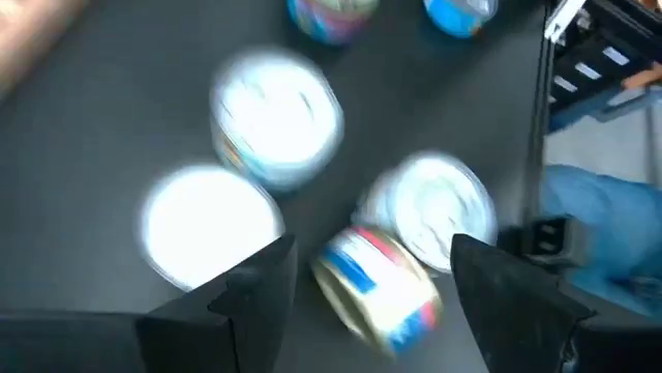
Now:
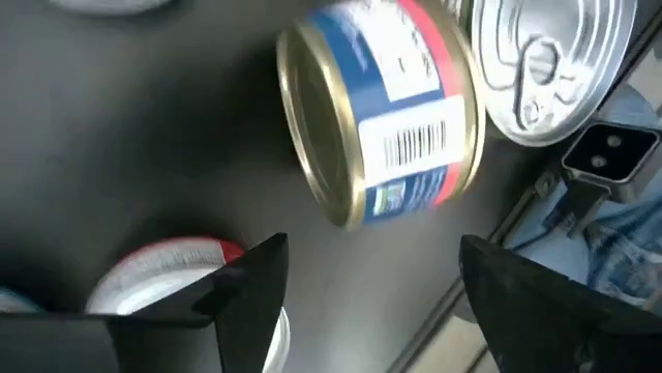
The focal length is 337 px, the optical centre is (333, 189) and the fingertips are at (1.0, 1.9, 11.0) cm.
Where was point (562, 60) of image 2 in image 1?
[456, 223]
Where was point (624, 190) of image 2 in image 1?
[572, 260]
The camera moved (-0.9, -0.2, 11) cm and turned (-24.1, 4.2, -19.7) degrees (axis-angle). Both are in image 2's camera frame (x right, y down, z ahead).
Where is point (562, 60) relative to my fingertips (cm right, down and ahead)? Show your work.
In image 1: (456, 223)
Lens distortion: small
With the camera's turn undone = (456, 223) rotated by (24.1, -4.2, 19.7) degrees = (437, 118)
Shift in x = 437 - 562 = -125 px
Pixels from centre = 437 - 333 = 104 px
Depth = (focal length * move right - pixels from centre * move ahead) / shift = (337 * (-0.9) - 104 * 11) / (-125) = (-303.3 - 1144) / (-125) = -1447.3 / (-125) = 11.6 cm
Right of the camera = (x - centre x) * depth / focal length = (562 - 333) * 11.6 / 337 = 7.9 cm
Down from the camera = (y - centre y) * depth / focal length = (60 - 189) * 11.6 / 337 = -4.4 cm
Offset = (right, down, depth) - fingertips = (7.9, -4.4, 11.6) - (1.0, 1.9, 11.0) = (6.9, -6.3, 0.6) cm
Between the fingers? no
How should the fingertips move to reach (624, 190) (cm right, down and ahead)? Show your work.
In image 1: (572, 260)
Lens distortion: small
With the camera's turn undone = (572, 260) rotated by (24.1, -4.2, 19.7) degrees = (517, 186)
Shift in x = 517 - 624 = -107 px
Pixels from centre = 517 - 333 = 184 px
Depth = (focal length * move right - pixels from centre * move ahead) / shift = (337 * (-0.9) - 184 * 11) / (-107) = (-303.3 - 2024) / (-107) = -2327.3 / (-107) = 21.8 cm
Right of the camera ≈ 19.1 cm
Down from the camera ≈ 0.1 cm
Offset = (right, down, depth) - fingertips = (19.1, 0.1, 21.8) - (1.0, 1.9, 11.0) = (18.1, -1.8, 10.8) cm
Between the fingers? no
